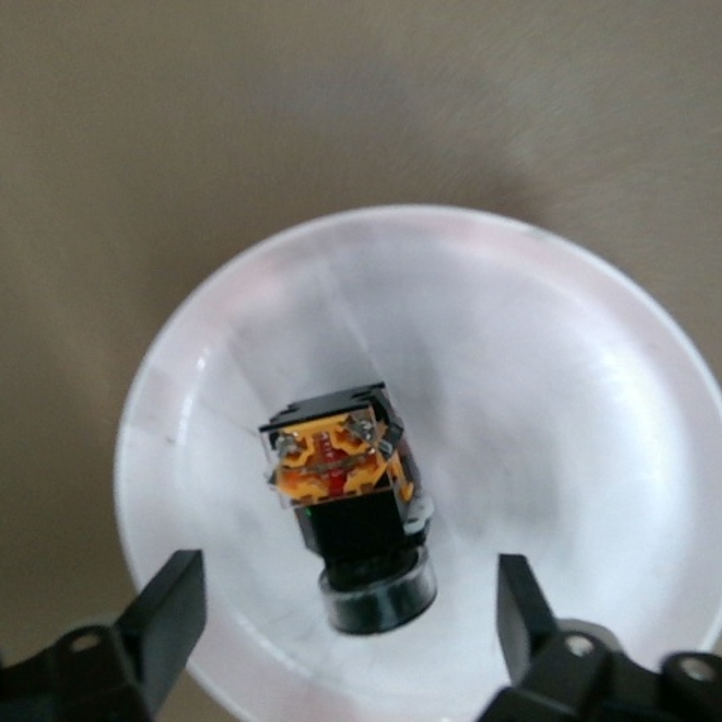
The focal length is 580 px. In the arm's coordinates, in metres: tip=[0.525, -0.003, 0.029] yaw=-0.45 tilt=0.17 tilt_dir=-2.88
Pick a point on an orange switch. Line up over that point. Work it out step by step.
Orange switch: pixel (346, 482)
Going straight down, the gripper lands at: (355, 575)
Offset right in the image ≈ 0.000 m
Offset up in the image ≈ 0.031 m
Image right, in the arm's axes = (cos(yaw), sin(yaw)) = (cos(-0.45), sin(-0.45)) = (0.900, -0.435)
Image up, in the arm's axes = (-sin(yaw), cos(yaw)) = (0.435, 0.900)
Move = offset right × image right + offset up × image up = 0.000 × (0.900, -0.435) + 0.031 × (0.435, 0.900) = (0.013, 0.028) m
Goal = tip + move = (0.525, -0.003) + (0.013, 0.028) = (0.538, 0.025) m
Length of the move = √(0.013² + 0.028²) = 0.031 m
Lined up to begin with (within 0.02 m)? 0.031 ≥ 0.02, so no
